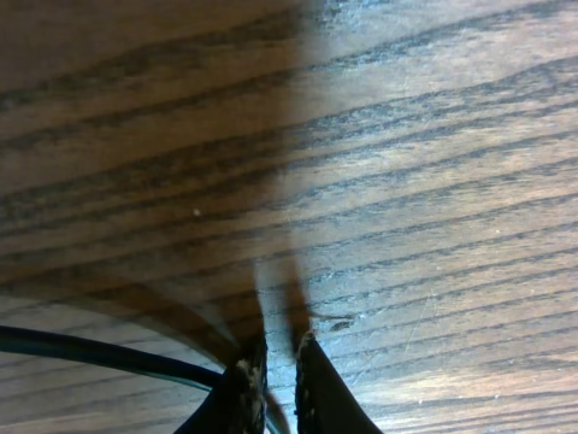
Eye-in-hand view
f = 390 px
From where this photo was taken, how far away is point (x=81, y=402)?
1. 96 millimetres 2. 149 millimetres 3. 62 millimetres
1.
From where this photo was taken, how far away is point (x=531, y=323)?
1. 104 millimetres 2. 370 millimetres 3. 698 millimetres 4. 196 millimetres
1.
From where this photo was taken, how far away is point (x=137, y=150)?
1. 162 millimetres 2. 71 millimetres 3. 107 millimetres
2.
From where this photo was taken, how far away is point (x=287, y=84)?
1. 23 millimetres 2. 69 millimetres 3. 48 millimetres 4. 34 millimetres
2.
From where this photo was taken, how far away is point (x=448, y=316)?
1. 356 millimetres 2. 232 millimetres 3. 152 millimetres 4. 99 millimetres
4.
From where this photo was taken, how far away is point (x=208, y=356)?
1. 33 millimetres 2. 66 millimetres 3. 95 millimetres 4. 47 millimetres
3.
